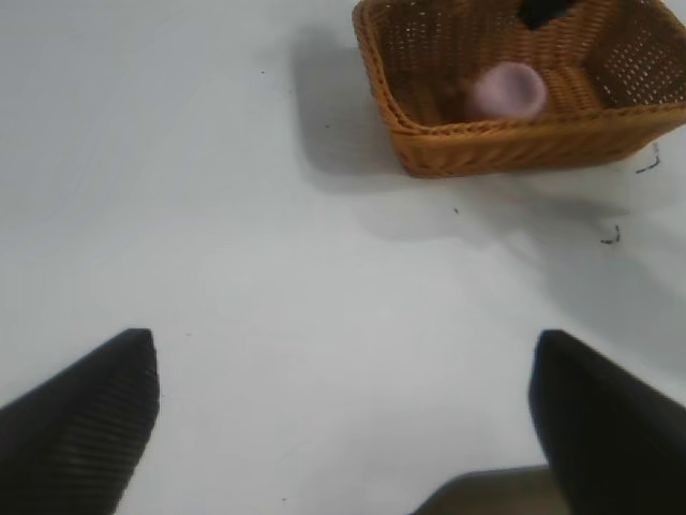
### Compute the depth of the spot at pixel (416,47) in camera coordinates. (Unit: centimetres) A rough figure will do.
48 centimetres

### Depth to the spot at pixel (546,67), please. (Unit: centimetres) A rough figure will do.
51 centimetres

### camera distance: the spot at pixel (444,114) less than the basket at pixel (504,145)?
no

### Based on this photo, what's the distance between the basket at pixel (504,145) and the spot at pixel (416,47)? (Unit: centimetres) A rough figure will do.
14 centimetres

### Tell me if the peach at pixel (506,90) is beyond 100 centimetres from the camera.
no

